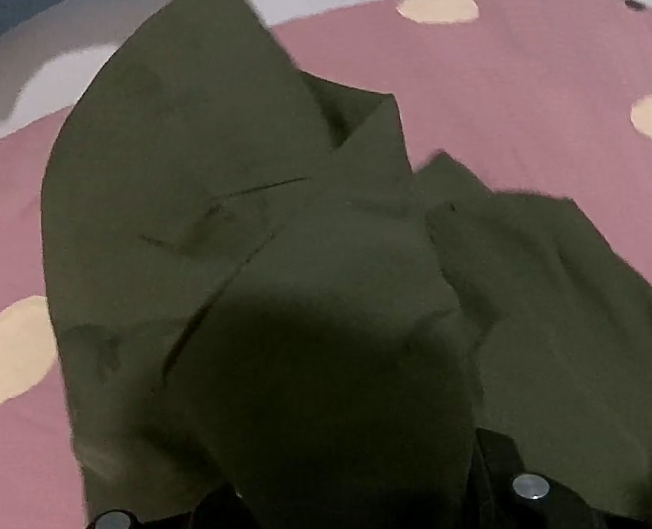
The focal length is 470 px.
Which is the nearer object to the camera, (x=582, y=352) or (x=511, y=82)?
(x=582, y=352)

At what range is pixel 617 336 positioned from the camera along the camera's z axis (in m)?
0.186

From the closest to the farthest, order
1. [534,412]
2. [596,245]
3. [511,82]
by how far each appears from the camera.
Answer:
[534,412] → [596,245] → [511,82]

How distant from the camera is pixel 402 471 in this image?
0.074 metres

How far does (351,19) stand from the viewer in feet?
1.616

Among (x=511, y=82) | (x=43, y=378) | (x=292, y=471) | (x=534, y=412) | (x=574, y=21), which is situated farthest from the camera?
(x=574, y=21)

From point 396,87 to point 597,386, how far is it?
0.311m

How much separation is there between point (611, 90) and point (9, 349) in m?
0.551

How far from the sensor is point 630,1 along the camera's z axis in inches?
19.65

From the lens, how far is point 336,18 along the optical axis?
0.500 metres

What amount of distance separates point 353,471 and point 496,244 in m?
0.178

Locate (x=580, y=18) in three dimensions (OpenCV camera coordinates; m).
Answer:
(0.300, -0.309, 0.461)

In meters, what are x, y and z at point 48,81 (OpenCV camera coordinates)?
(-0.462, -0.297, 0.633)

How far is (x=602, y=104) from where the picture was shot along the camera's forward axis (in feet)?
1.132

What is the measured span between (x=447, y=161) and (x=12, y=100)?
0.727 meters

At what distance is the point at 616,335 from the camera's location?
186 millimetres

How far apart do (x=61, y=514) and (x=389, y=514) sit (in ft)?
0.756

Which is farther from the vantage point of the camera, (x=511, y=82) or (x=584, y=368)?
(x=511, y=82)

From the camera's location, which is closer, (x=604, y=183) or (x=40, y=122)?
(x=604, y=183)

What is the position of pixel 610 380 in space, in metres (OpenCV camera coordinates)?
(0.124, 0.051, 0.175)

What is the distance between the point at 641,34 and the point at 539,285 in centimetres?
46.0

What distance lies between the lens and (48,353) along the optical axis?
11.06 inches

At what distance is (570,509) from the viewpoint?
0.061 metres
